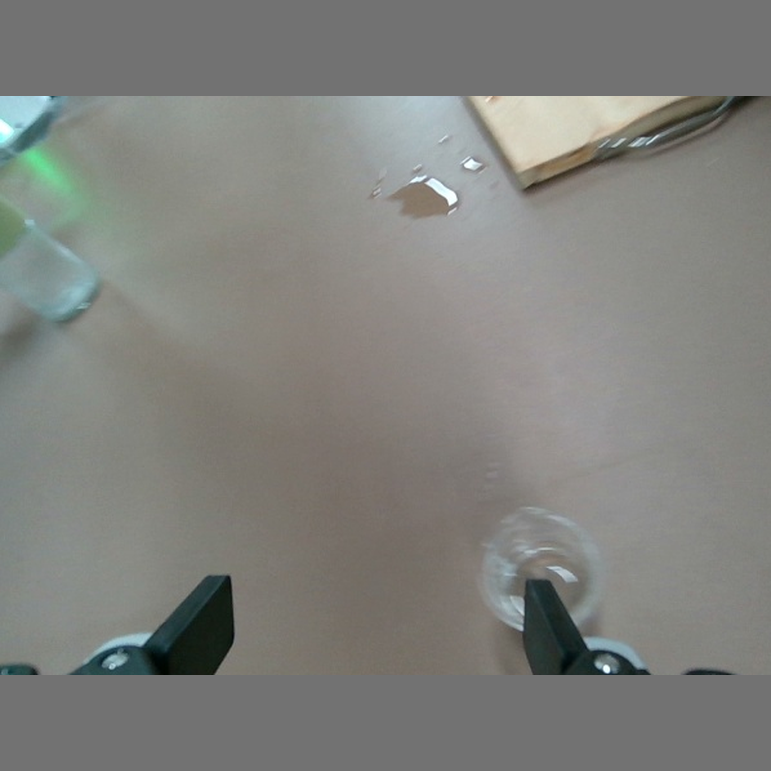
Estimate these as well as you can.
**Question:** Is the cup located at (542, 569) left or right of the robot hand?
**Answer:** Hmm, right.

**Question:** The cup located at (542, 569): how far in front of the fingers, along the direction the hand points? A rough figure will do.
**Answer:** About 3 in, forward only.

